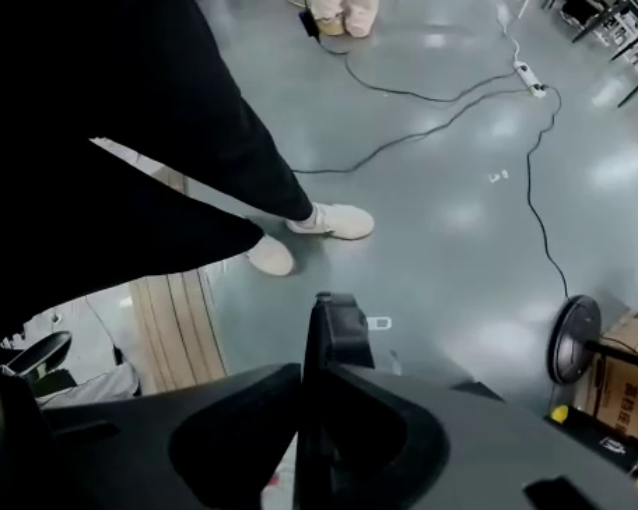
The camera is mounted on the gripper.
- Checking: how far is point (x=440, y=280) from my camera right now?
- approximately 65.8 centimetres
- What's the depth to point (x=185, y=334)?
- approximately 78.5 centimetres
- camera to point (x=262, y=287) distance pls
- approximately 70.5 centimetres
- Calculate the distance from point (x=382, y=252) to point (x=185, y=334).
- approximately 86.8 centimetres
